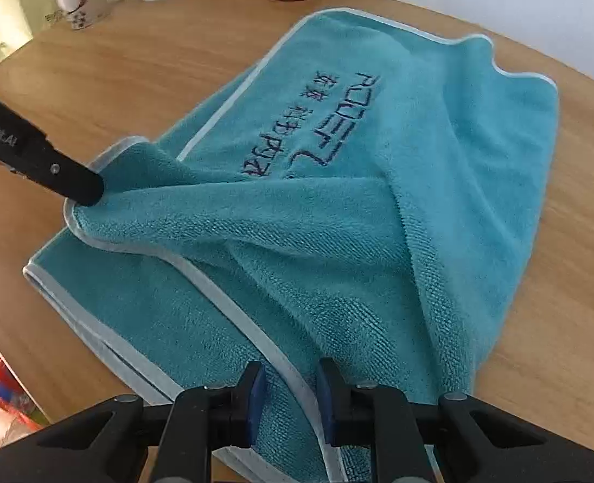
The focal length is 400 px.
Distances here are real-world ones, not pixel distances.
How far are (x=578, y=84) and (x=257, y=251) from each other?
39.1 centimetres

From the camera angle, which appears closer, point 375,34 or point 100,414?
point 100,414

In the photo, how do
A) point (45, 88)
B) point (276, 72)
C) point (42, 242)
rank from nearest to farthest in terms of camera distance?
point (42, 242) < point (276, 72) < point (45, 88)

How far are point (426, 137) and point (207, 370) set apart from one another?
0.18 metres

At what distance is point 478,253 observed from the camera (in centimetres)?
21.0

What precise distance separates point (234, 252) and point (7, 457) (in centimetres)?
15.6

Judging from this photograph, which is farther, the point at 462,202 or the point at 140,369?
the point at 462,202

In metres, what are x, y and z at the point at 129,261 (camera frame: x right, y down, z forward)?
(-0.095, 0.010, 0.216)

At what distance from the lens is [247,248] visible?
203 mm

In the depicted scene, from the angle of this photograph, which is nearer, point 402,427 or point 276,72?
point 402,427

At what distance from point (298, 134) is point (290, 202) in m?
0.08

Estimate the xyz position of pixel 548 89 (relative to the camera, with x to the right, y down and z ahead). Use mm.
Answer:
(221, -140, 291)

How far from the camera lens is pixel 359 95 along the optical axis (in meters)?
0.29

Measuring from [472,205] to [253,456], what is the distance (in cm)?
18.2

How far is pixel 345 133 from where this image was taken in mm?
267

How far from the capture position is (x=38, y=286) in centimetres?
21.1

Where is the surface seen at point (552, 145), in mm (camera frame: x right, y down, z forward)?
(198, -79, 264)

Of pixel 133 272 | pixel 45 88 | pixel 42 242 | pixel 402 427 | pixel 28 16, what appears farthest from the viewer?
pixel 28 16

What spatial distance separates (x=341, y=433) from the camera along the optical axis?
0.09 meters

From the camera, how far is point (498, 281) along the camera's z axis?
0.669ft

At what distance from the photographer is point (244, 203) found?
0.687 feet

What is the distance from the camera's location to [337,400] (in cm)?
9.7

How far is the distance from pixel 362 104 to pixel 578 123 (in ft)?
0.69
